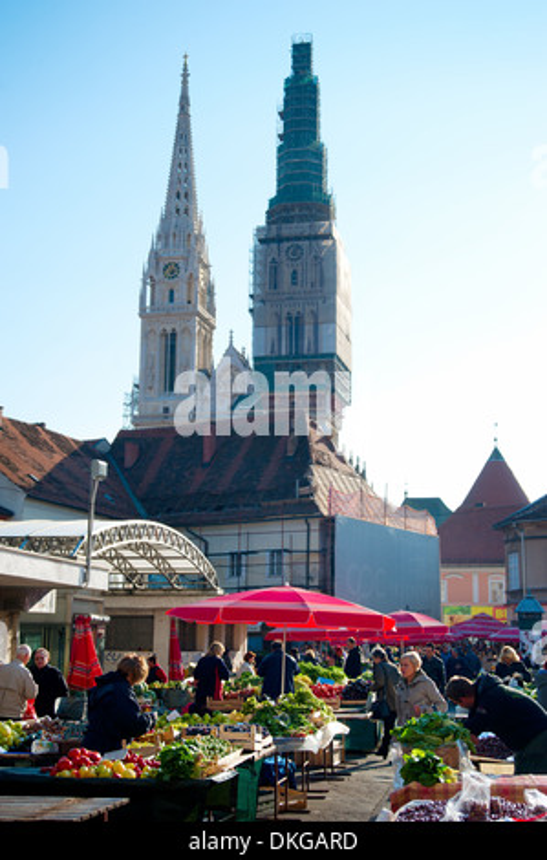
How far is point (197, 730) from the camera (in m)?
9.789
